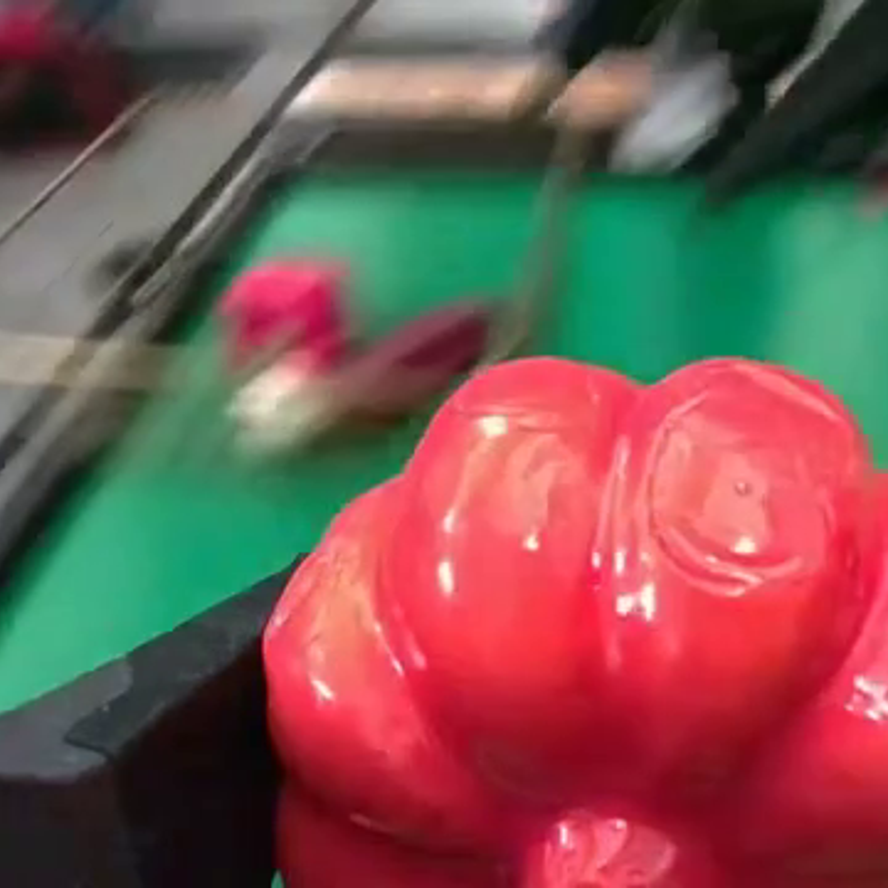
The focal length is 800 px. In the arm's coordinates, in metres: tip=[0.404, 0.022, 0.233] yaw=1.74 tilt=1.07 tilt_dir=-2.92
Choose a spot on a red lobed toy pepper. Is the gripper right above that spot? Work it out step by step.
Red lobed toy pepper: at (659, 615)
Going straight down, the gripper lands at: (628, 590)
Error right in the image ≈ 0.002 m
Error up in the image ≈ -0.027 m
Image right, in the arm's axes = (cos(yaw), sin(yaw)) = (cos(1.74), sin(1.74)) = (-0.168, 0.986)
Image up, in the arm's axes = (-sin(yaw), cos(yaw)) = (-0.986, -0.168)
Move = error right · image right + error up · image up = 0.002 · (-0.168, 0.986) + (-0.027) · (-0.986, -0.168) = (0.026, 0.007) m
Goal = tip + move = (0.404, 0.022) + (0.026, 0.007) = (0.430, 0.029) m
Distance to move = √(0.026² + 0.007²) = 0.027 m
Lined up (within 0.02 m)? 0.027 ≥ 0.02, so no
